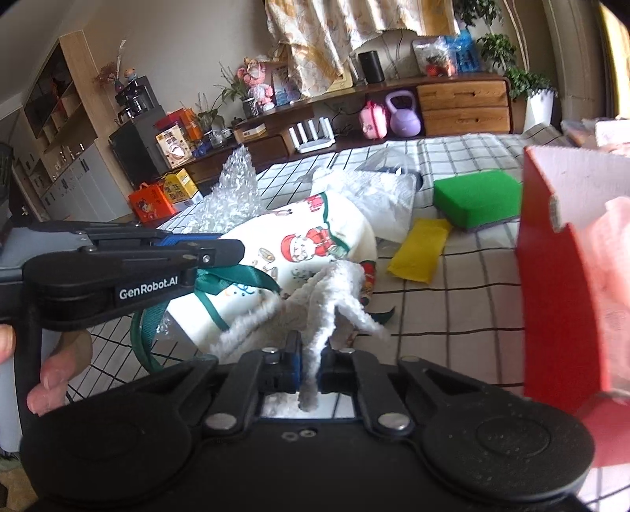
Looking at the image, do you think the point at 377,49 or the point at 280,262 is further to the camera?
the point at 377,49

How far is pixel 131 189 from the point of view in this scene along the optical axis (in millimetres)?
2548

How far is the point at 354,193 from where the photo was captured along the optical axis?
337 millimetres

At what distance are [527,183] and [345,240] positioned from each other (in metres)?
0.166

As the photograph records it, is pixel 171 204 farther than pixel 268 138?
Yes

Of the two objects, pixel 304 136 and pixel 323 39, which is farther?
pixel 304 136

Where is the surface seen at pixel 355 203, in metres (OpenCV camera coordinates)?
(0.052, -0.073, 0.327)

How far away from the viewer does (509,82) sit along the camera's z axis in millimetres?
1014

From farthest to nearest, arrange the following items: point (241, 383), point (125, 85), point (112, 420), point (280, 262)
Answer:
1. point (125, 85)
2. point (280, 262)
3. point (241, 383)
4. point (112, 420)

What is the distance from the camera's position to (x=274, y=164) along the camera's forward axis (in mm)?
1827

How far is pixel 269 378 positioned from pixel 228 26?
7.444ft

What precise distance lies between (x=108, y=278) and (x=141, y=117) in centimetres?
254.9

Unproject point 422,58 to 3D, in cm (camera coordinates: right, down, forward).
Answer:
(63.4, -117.8, 125.5)

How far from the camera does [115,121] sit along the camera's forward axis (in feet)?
7.135

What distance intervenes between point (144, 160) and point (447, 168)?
96.80 inches

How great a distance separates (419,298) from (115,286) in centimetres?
22.8

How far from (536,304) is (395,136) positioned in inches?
62.69

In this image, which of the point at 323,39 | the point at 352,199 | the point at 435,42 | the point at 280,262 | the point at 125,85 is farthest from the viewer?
the point at 125,85

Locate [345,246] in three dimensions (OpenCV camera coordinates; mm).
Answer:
(32, -19, 260)

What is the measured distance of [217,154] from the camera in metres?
1.891

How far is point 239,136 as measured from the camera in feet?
5.772

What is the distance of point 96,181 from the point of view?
2.481 metres

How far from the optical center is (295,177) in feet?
1.831
